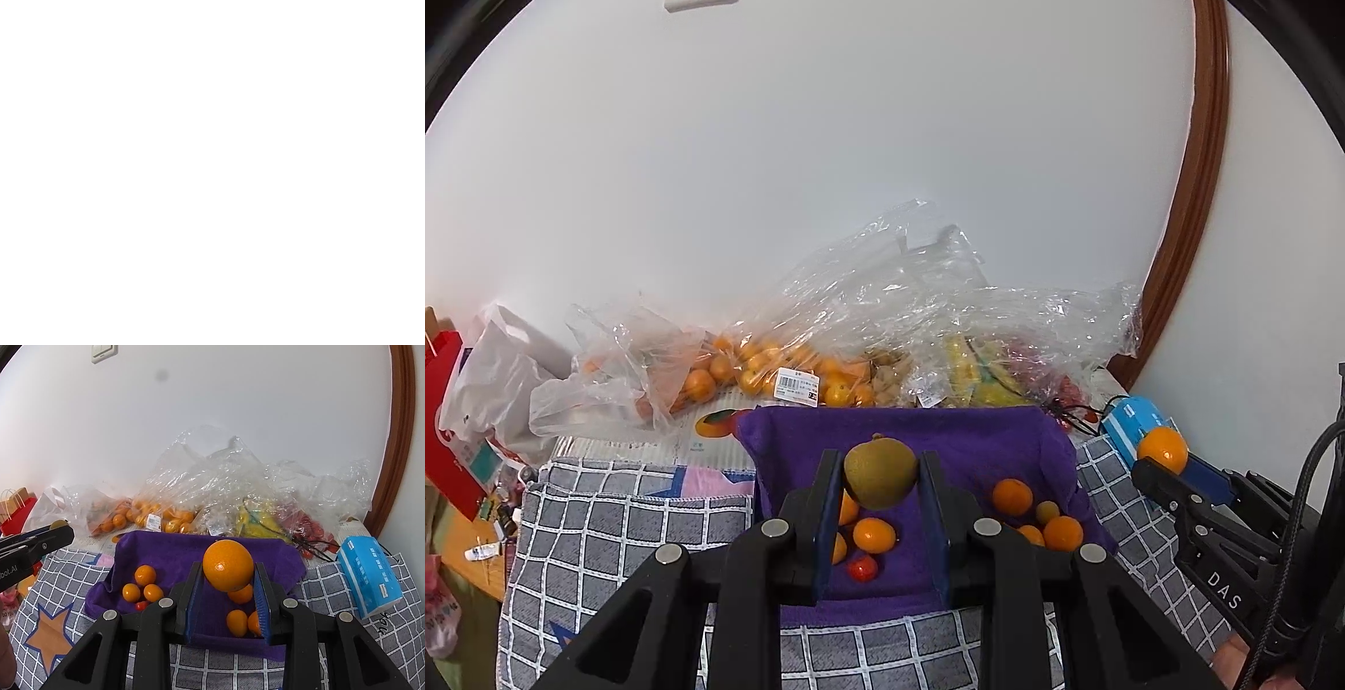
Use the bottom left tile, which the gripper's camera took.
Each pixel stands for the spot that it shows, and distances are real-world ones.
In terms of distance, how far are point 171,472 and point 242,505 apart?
0.574 ft

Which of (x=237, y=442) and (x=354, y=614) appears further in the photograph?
(x=237, y=442)

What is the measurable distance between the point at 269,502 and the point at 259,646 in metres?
0.262

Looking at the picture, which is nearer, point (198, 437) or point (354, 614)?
point (354, 614)

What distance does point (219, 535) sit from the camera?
399 millimetres

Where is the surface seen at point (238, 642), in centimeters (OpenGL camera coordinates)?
(3.1, -16.7, -20.7)

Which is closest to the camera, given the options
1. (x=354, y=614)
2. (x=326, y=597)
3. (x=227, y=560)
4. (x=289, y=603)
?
(x=289, y=603)

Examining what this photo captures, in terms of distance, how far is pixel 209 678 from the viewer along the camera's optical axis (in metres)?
0.190

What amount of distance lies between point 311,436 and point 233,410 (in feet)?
0.648

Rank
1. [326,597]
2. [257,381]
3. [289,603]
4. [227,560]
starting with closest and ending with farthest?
[289,603] → [227,560] → [326,597] → [257,381]

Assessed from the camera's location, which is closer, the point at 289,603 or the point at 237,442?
the point at 289,603

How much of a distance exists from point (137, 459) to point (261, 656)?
52.0 cm

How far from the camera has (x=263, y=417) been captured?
37.3 cm

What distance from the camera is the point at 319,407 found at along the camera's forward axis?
0.332 metres

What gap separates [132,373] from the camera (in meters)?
0.332

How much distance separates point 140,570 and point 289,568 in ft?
0.883

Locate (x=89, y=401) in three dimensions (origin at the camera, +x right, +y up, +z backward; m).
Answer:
(-0.359, 0.327, -0.373)

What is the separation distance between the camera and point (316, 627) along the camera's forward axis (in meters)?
0.060

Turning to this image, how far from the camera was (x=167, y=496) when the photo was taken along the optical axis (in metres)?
0.441

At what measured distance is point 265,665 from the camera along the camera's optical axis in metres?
0.197

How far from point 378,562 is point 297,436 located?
0.332 meters

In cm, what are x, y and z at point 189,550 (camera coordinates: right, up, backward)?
(-4.8, -6.8, -38.7)

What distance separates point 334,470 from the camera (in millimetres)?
410
